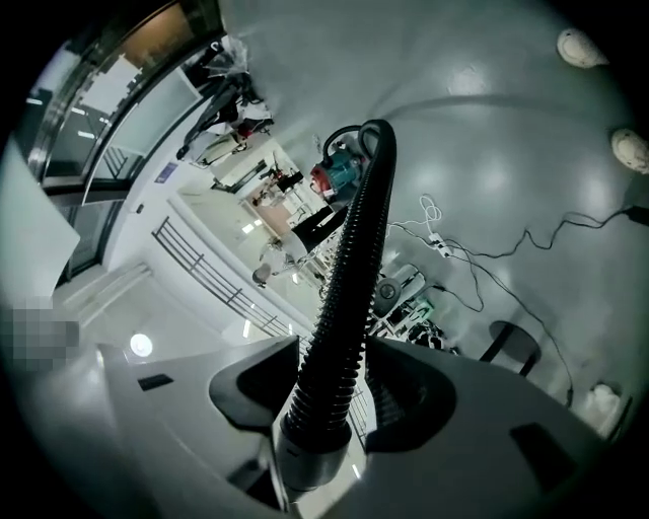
What's the 3D distance pixel x=331, y=204 to pixel x=349, y=182? A rough figure will do.
Answer: 0.3 meters
What's the 3D distance pixel x=323, y=160 to pixel x=349, y=133?
[A] 0.7 meters
[B] 0.3 meters
Answer: B
Find the depth of pixel x=349, y=133.
[A] 1.1 meters
[B] 0.6 meters
Answer: A
Say the depth of pixel x=331, y=204.
[A] 1.5 meters
[B] 3.1 meters
Answer: A
Can you tell me which is farther away, pixel x=295, y=242 or pixel x=323, y=160?
[A] pixel x=295, y=242
[B] pixel x=323, y=160
Answer: A
Depth of pixel x=349, y=182 from the viewer?
[A] 2.3 meters
[B] 1.4 meters
Answer: B
